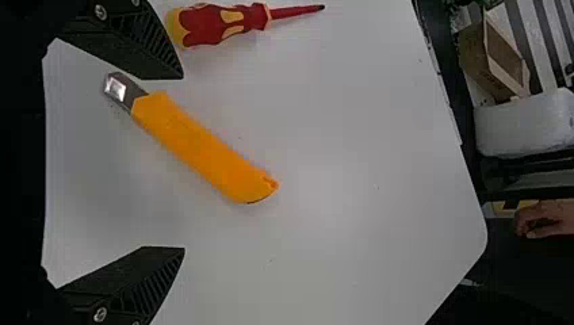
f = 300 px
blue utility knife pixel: Not in frame
true distance the point at (x=182, y=222) to the point at (x=360, y=184): 7.9 in
